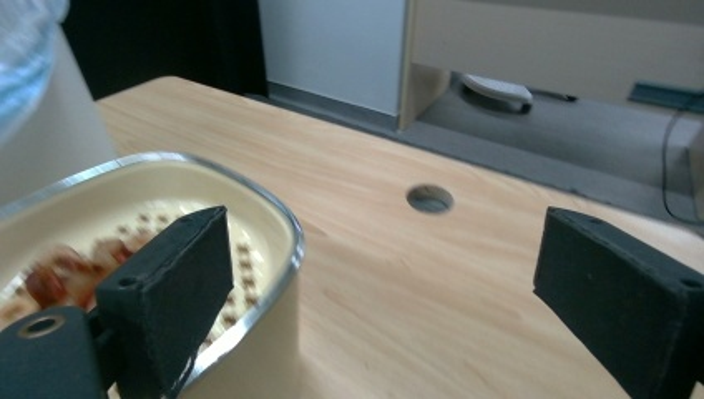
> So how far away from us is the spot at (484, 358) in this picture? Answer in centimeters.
24.9 cm from the camera.
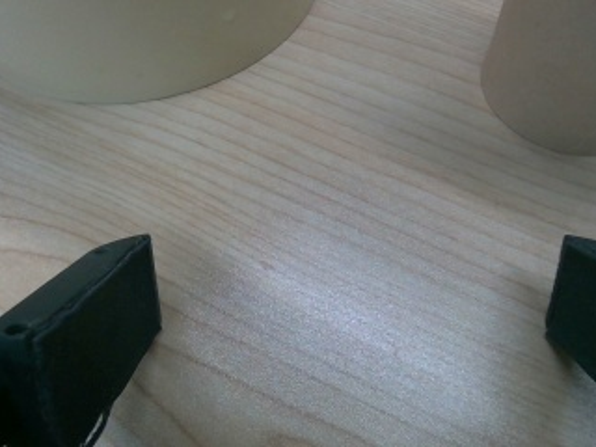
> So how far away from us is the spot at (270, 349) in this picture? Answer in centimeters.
9.5 cm from the camera.
